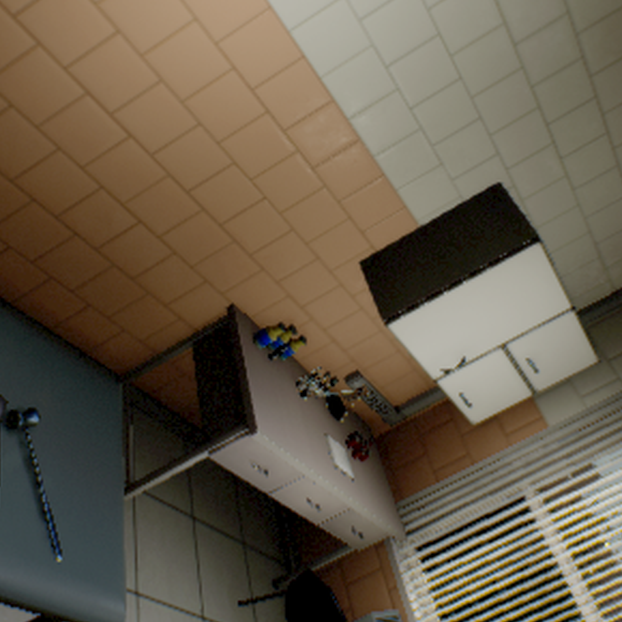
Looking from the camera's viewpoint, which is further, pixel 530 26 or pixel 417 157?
pixel 417 157

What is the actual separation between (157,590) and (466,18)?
2.88 m

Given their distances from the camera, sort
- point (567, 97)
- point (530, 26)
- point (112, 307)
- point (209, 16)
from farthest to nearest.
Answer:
point (112, 307) > point (567, 97) > point (530, 26) > point (209, 16)

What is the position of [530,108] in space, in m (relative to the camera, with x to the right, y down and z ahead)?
(0.99, -0.93, 3.01)

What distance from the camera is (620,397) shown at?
4095 mm

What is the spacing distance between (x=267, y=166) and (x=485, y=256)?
1075 mm

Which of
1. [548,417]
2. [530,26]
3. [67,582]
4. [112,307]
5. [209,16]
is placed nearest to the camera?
[67,582]

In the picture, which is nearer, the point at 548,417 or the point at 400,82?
the point at 400,82

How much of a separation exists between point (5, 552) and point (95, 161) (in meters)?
1.52

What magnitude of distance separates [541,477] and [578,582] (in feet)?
2.33

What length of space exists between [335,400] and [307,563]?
1020 mm

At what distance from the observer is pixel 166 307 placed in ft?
11.2

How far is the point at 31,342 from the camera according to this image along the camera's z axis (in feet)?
7.05

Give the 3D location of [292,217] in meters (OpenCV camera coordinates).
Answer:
(-0.09, -0.45, 3.17)

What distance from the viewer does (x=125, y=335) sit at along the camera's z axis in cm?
351

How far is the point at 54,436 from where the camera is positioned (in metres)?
2.07

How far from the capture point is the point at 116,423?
93.5 inches

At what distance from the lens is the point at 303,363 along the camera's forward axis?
13.2ft

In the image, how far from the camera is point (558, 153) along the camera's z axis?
128 inches

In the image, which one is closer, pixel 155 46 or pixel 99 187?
pixel 155 46

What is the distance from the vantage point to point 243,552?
14.0 feet

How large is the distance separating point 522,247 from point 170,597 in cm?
229

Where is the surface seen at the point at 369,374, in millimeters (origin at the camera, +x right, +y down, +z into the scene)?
(349, 341, 4255)
